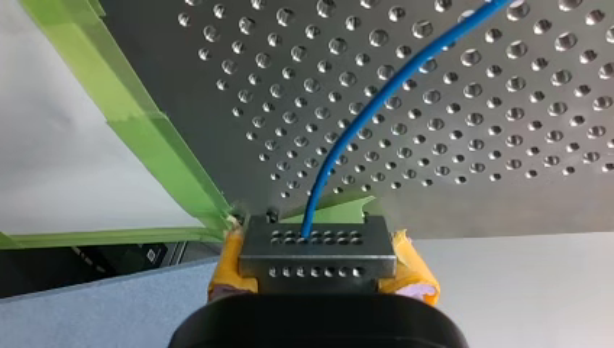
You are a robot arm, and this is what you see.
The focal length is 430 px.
Q1. Which is farther away in this picture, the point at <15, 64> or the point at <462, 44>?
A1. point at <15, 64>

Q2. Say the depth of the point at <44, 21>. [cm] Digits only.
A2. 22.9

Q3. How much is the distance from the point at <74, 55> to the point at <542, 190>, in cm? Digits only.
A3. 28.9

Q4. distance from camera to the point at <223, 39>, in cm? Digits only.
A4. 22.2

Q5. How far does the camera sit from the point at <542, 190>, in cm? Digits only.
A5. 27.5

Q6. For this image, determine the depth of the point at <411, 28>. [cm] Digits only.
A6. 20.2

Q7. What depth does the camera see the point at <74, 55> at, in cm? Digits only.
A7. 24.4

